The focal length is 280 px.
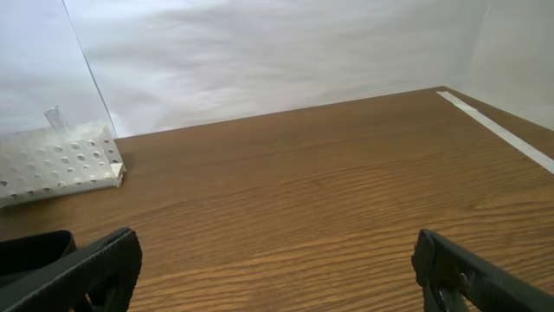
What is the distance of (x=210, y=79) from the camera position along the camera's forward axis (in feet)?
1.921

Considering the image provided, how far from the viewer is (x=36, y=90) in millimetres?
529

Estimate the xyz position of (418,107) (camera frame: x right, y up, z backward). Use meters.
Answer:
(0.312, 0.113, -0.616)

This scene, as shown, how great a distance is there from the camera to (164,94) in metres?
0.582

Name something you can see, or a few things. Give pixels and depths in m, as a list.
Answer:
- white backdrop [277,52]: 0.583 m
- rack [61,160]: 0.419 m

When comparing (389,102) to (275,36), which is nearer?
(275,36)

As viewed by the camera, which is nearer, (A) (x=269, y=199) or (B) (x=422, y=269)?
(B) (x=422, y=269)

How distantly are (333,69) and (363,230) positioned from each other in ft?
1.341

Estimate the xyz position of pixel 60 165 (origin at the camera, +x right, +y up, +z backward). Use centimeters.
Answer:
(-32.3, -1.0, -42.2)

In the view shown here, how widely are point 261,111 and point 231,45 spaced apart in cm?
15.4

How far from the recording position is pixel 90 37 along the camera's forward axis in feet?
1.666

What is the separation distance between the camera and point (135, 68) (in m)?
0.547

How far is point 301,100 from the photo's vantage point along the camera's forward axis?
0.650 metres

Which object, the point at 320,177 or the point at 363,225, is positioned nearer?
the point at 363,225

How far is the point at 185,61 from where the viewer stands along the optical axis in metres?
0.559

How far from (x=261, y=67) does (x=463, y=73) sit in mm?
512

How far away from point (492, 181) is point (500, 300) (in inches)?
16.04

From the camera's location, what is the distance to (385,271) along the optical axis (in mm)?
283
